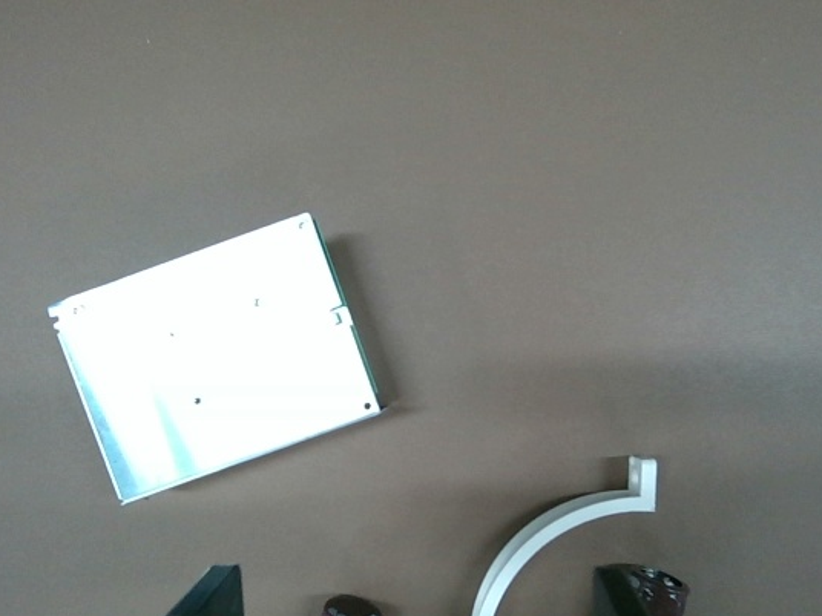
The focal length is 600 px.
### Trimming one side off the image so that the metal plate at (215, 359) is cut out, which side goes, the left or right?
[A] right [B] left
[B] left

### Should a centred tool travel towards or away from the right side of the frame to grab the metal plate at (215, 359)?
[A] towards [B] away from
[B] away from

